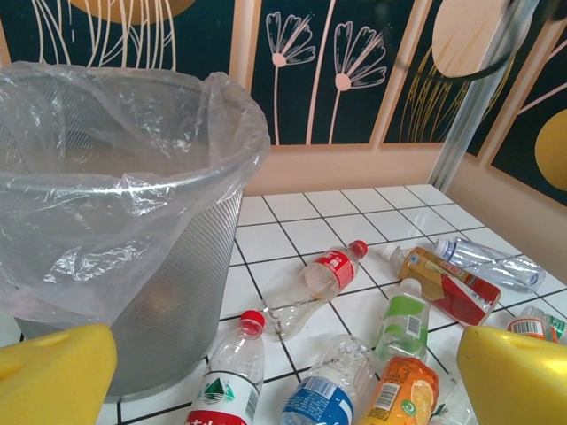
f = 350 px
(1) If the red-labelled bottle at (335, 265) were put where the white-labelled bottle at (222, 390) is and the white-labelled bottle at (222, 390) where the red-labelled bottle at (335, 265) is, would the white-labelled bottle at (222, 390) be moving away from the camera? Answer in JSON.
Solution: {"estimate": "yes"}
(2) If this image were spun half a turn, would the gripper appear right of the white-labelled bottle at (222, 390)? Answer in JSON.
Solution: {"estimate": "no"}
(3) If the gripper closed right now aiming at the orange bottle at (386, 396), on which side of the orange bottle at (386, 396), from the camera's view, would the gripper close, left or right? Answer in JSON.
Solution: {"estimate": "left"}
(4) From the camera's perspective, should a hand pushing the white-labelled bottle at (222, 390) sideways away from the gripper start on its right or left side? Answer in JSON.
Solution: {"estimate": "right"}
